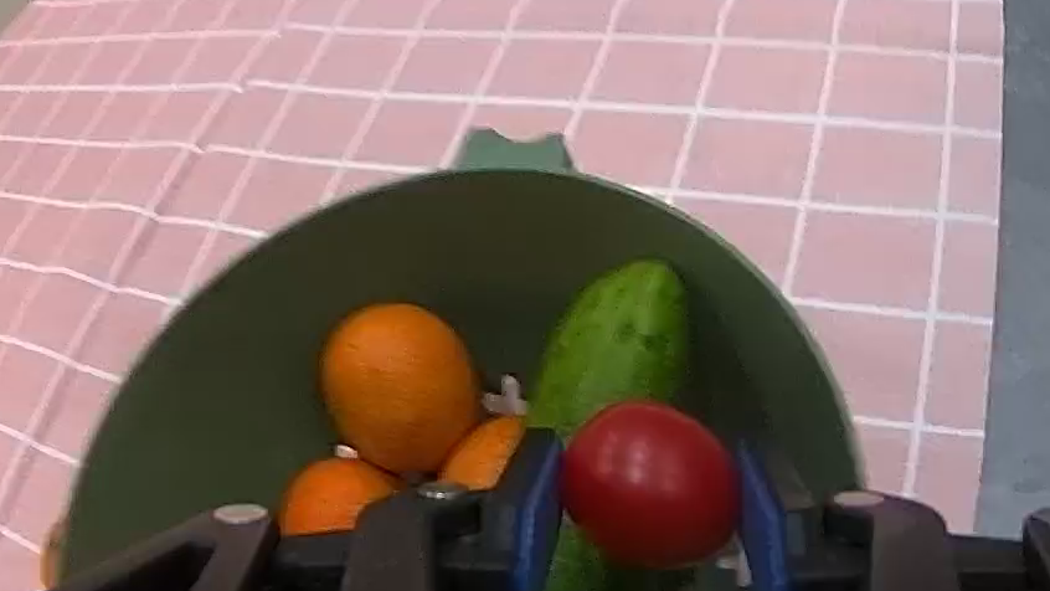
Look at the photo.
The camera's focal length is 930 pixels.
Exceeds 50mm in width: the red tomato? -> Nope
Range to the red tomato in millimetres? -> 130
